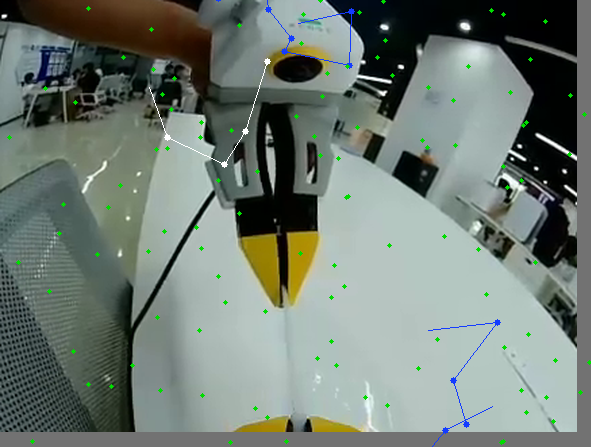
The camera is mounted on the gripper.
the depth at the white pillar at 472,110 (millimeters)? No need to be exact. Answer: around 2155 millimeters
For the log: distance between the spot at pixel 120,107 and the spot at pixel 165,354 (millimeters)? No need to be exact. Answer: around 6142 millimeters
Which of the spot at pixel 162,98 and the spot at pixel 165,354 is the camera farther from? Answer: the spot at pixel 162,98
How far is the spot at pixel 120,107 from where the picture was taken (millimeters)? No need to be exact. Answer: around 4816 millimeters
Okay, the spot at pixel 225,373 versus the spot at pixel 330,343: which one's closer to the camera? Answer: the spot at pixel 225,373
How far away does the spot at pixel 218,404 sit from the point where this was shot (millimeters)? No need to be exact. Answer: around 192 millimeters
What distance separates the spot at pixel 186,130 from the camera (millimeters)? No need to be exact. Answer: around 1066 millimeters
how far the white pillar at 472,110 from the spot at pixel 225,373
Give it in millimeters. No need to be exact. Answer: around 2866 millimeters
